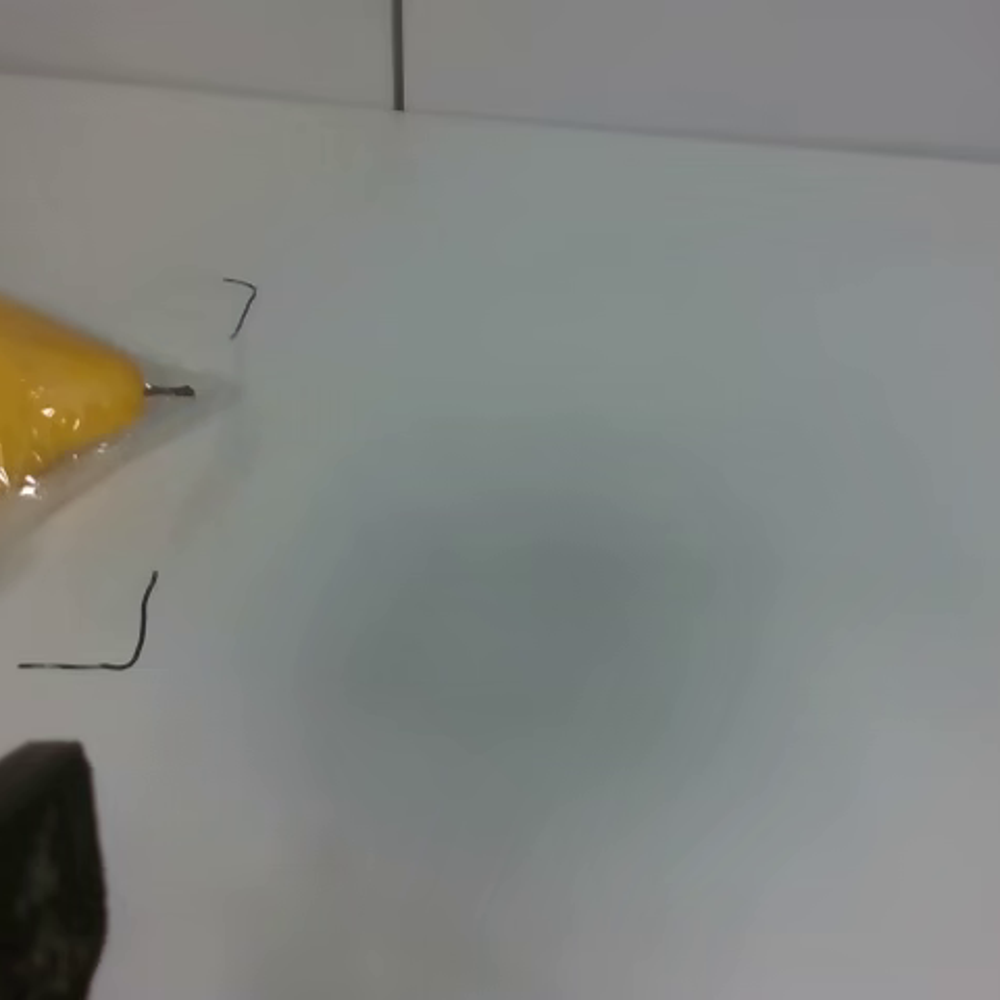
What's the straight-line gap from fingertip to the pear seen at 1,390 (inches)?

Approx. 17.1in.

